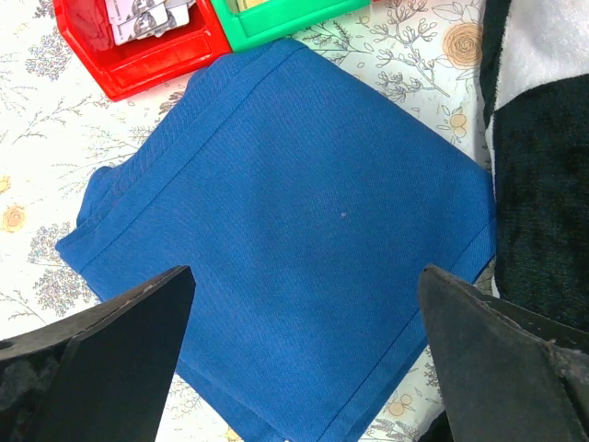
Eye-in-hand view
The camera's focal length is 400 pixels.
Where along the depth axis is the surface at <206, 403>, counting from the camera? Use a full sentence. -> The depth of the surface at <206, 403> is 343 millimeters.
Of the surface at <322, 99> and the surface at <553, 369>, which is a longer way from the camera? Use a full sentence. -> In terms of distance to the camera, between the surface at <322, 99> and the surface at <553, 369> the larger belongs to the surface at <322, 99>.
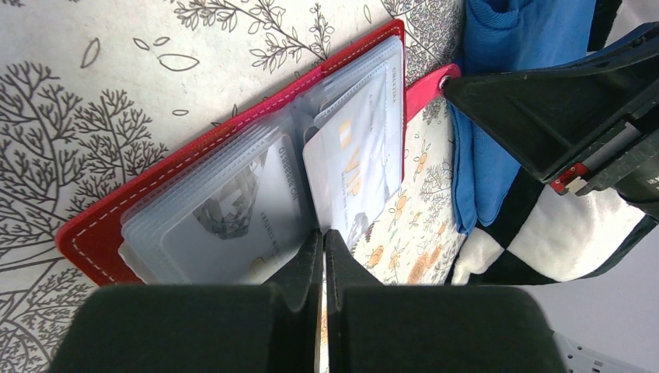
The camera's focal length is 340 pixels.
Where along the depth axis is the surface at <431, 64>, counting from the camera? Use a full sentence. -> The depth of the surface at <431, 64> is 204 millimeters.
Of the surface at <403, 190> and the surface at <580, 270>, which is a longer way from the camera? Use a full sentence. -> In terms of distance to the camera, between the surface at <403, 190> and the surface at <580, 270> the larger belongs to the surface at <580, 270>.
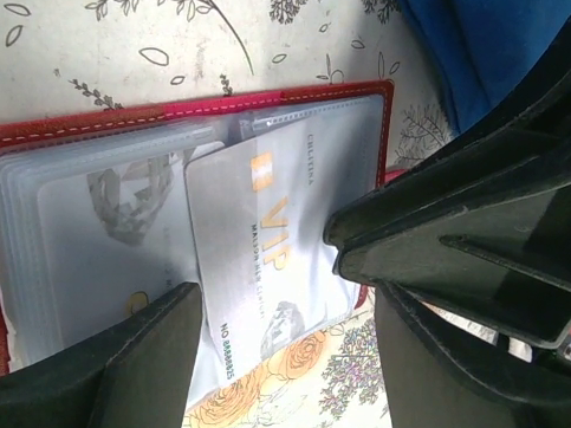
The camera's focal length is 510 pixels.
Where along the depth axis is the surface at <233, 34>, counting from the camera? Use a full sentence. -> The depth of the surface at <233, 34> is 147 millimeters.
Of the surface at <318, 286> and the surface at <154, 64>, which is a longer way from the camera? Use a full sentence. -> In terms of distance to the camera, between the surface at <318, 286> and the surface at <154, 64> the larger belongs to the surface at <318, 286>.
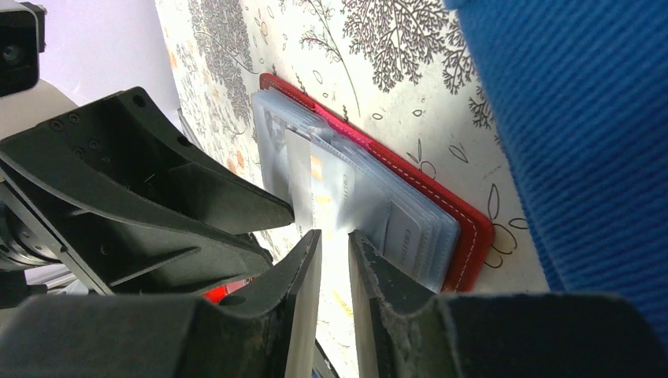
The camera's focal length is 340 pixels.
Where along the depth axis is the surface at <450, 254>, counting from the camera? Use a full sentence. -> The depth of the surface at <450, 254> is 112 millimeters.
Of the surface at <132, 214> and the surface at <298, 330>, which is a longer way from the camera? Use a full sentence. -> In terms of distance to the camera, between the surface at <132, 214> and the surface at <298, 330> the larger belongs to the surface at <132, 214>.
